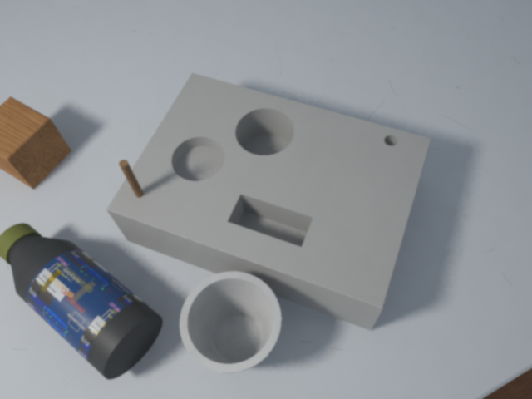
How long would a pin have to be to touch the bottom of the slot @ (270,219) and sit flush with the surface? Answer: 26 mm
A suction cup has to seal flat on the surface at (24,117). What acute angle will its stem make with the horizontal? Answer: 90 degrees
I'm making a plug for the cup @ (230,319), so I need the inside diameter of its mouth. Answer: 54 mm
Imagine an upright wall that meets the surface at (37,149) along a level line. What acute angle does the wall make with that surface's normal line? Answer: 90 degrees
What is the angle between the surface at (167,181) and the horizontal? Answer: 0 degrees
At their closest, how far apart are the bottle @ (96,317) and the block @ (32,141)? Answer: 51 mm
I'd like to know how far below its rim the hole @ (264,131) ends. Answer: 33 mm
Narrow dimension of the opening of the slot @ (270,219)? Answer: 24 mm
